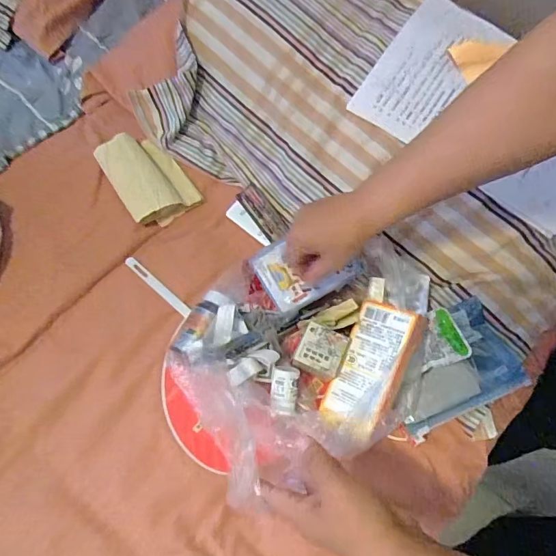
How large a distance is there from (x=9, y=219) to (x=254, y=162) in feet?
1.13

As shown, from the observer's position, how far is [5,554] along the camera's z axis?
46.5cm

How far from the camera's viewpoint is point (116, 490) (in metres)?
0.50

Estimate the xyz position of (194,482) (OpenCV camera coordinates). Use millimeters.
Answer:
(-96, 235, 499)

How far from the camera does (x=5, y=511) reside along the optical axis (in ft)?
1.58

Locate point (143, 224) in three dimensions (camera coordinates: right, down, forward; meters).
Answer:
(-0.188, -0.075, 0.609)

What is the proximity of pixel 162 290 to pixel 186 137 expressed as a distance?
0.804ft

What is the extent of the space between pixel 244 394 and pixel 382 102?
1.313ft

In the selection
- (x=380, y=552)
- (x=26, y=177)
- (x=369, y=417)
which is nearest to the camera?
(x=380, y=552)

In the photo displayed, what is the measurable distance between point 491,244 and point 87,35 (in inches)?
27.88

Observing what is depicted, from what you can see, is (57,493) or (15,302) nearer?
(57,493)

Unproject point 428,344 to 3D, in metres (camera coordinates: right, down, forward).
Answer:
(0.185, 0.082, 0.533)

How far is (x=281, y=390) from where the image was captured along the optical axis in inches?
19.56

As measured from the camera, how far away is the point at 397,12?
583mm

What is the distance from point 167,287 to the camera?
584 millimetres

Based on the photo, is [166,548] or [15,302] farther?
[15,302]

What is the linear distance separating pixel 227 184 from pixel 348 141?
192mm

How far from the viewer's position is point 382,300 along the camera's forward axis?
1.833ft

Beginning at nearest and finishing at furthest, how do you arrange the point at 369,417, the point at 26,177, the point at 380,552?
the point at 380,552 < the point at 369,417 < the point at 26,177

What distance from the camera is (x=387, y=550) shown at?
0.29 metres

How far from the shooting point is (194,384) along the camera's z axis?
473mm

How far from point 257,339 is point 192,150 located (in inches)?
12.64

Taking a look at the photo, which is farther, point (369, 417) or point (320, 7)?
point (320, 7)
